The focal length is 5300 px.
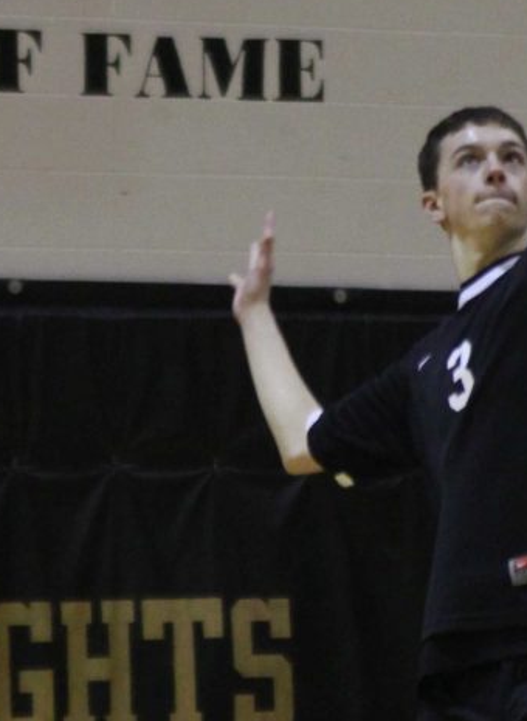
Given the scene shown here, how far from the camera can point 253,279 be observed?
9970mm

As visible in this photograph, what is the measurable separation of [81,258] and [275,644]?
1.41 metres

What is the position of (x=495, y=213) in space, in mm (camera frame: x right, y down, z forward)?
(404, -257, 9255)

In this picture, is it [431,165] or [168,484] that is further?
[168,484]

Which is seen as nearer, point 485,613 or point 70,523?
point 485,613

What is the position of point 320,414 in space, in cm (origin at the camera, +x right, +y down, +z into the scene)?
(11, 10, 991)

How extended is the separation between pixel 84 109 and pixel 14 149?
30 centimetres

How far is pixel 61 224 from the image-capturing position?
17.2m

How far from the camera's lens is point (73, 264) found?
17.2m

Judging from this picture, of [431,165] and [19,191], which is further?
[19,191]

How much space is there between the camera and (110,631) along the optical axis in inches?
669

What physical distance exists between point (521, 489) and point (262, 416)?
333 inches

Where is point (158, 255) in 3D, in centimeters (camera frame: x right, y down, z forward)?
(-34, -34, 1738)

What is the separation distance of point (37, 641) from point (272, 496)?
39.8 inches

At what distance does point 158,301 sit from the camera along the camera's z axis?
56.8ft

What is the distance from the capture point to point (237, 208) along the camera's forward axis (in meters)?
17.6

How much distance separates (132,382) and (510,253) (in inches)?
308

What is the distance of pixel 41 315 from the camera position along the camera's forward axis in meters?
17.0

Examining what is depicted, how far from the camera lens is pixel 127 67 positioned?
17417 millimetres

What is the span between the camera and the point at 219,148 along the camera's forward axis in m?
17.6

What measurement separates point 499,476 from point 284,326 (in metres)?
8.61
